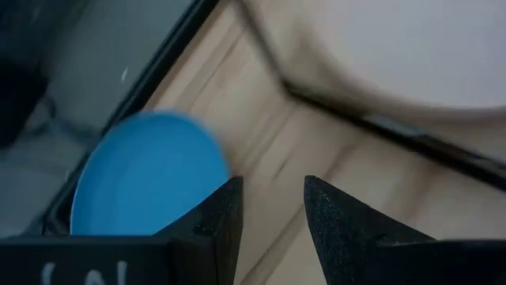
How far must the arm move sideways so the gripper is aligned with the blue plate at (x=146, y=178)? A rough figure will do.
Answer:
Left by 0.14 meters.
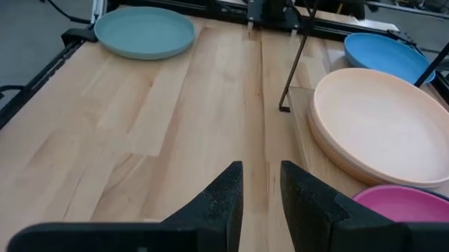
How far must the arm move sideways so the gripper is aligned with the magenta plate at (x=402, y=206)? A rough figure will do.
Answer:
Right by 0.15 meters.
